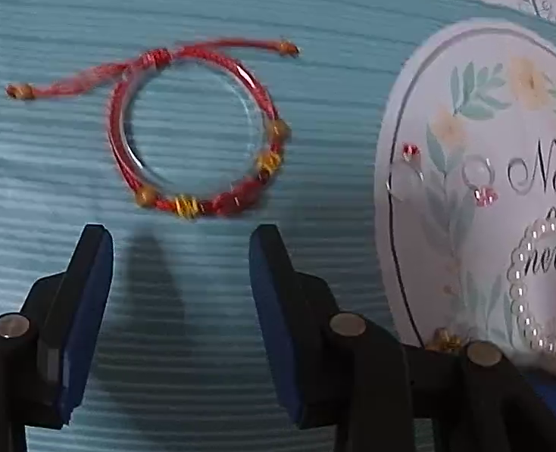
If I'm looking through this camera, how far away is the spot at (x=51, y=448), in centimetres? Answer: It's about 12.8 centimetres away.
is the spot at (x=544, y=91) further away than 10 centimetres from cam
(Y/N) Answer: Y
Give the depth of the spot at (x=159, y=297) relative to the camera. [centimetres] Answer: Depth: 14.6 centimetres.
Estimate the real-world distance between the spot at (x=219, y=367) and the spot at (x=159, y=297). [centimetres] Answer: Best guess: 3.1 centimetres.
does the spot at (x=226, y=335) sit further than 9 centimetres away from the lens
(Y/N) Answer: Y
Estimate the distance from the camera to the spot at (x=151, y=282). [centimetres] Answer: The camera is 14.6 centimetres from the spot at (x=151, y=282).
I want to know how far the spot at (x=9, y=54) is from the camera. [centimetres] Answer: It's 14.2 centimetres away.
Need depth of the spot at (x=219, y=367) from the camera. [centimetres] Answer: It's 14.8 centimetres away.
